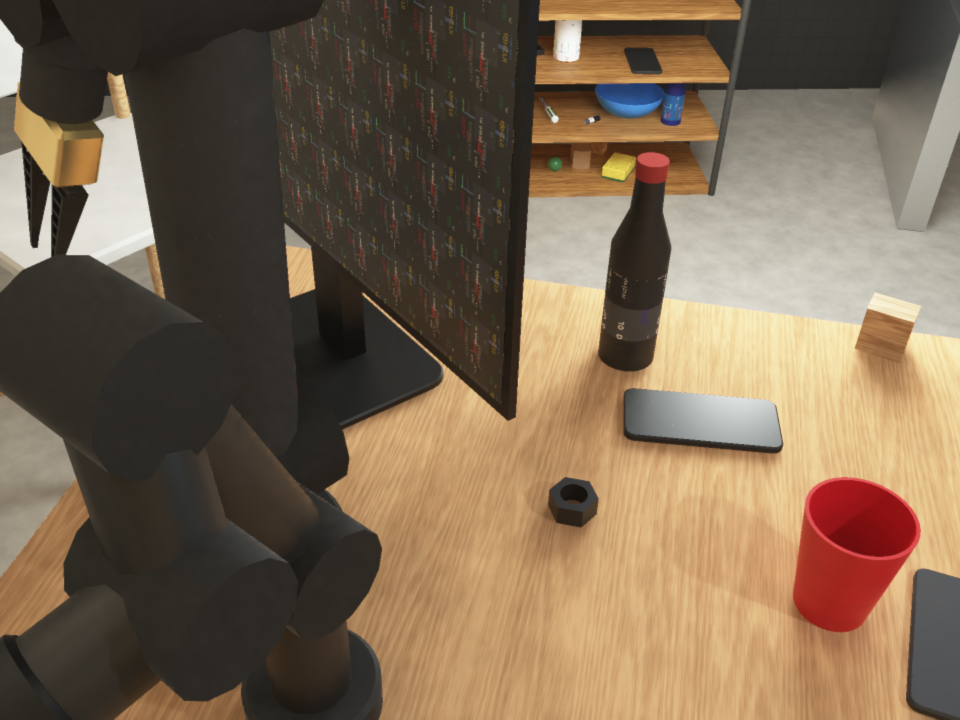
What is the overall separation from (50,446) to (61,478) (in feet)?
0.313

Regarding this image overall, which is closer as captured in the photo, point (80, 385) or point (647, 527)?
point (80, 385)

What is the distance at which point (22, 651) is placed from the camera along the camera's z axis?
0.440 m

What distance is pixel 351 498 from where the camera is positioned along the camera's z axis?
89.4 cm

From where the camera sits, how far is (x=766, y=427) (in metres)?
0.969

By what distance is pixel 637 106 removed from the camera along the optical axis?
8.364ft

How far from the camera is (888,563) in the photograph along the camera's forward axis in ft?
2.366

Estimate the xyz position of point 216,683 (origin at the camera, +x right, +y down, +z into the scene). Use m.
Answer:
(-0.125, 0.153, 0.467)

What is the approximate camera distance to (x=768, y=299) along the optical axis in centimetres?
227.5

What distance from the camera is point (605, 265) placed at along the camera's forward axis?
2374 mm

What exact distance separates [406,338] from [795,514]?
1.429ft

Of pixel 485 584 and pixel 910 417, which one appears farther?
pixel 910 417

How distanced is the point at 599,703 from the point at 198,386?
0.441 metres

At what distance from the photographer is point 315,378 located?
3.316 ft

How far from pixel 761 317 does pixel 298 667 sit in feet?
2.285

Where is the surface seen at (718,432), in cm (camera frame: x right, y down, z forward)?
(23.2, 7.0, 96.1)

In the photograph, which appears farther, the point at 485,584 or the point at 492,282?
the point at 485,584
